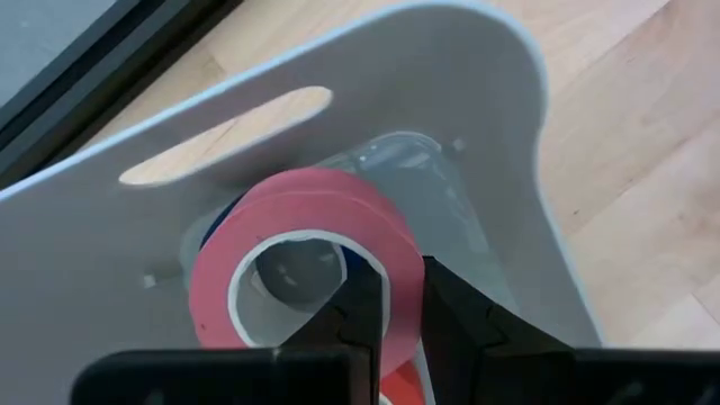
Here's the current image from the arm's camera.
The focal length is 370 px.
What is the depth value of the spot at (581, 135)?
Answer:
about 0.139 m
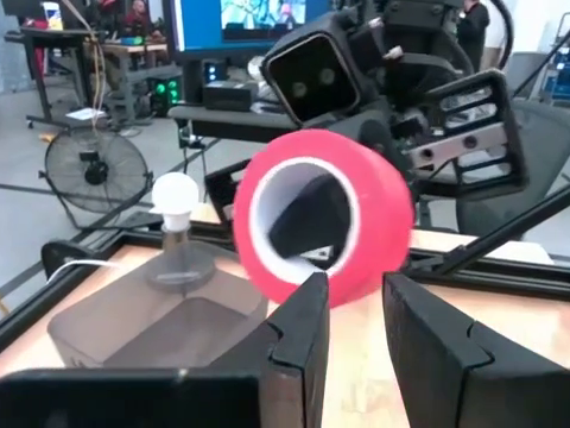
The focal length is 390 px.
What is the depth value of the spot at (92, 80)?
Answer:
about 4.128 m
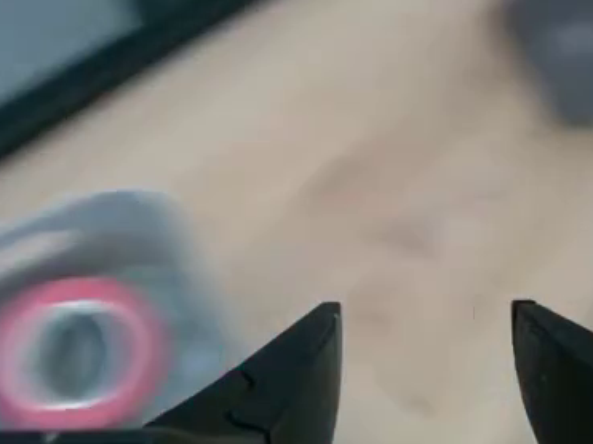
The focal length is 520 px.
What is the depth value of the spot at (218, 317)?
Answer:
about 0.280 m
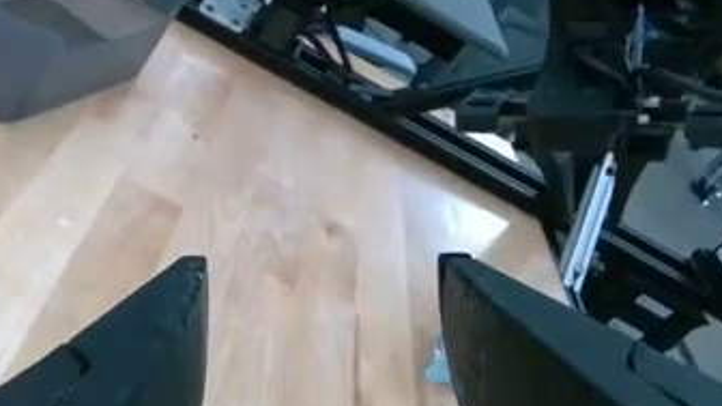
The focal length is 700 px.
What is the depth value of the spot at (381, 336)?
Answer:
about 0.493 m
